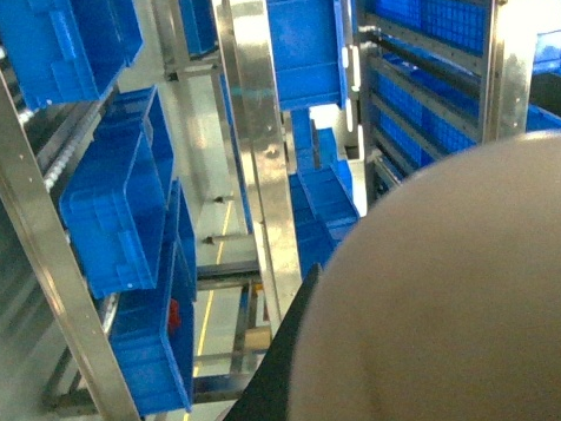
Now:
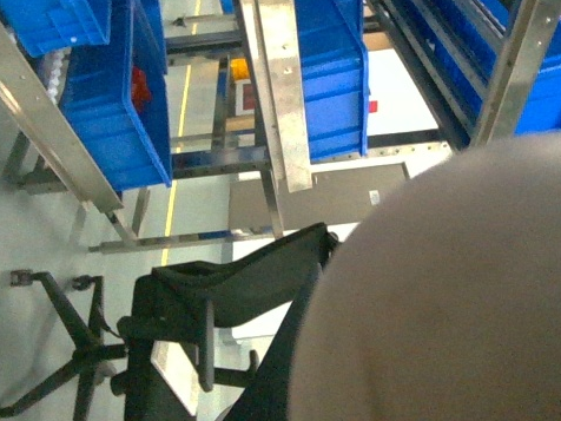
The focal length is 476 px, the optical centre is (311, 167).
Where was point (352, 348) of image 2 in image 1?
on the gripper
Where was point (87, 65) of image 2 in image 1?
[135, 300]
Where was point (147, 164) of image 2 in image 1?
[172, 390]
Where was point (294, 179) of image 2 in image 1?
hidden
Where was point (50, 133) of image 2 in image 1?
[95, 362]
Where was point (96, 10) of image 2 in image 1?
[149, 260]
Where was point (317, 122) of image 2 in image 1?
hidden
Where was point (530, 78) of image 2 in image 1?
hidden
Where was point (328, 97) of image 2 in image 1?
hidden
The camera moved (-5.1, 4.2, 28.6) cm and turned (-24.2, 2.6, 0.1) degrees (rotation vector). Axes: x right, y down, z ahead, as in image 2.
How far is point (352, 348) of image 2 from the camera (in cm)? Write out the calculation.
Same point in image 1: it moves with the camera, so can't triangulate
Estimated depth ~ 7.7 cm
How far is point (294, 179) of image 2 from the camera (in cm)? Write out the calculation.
Same point in image 1: hidden, so can't triangulate
Estimated depth ~ 124.3 cm
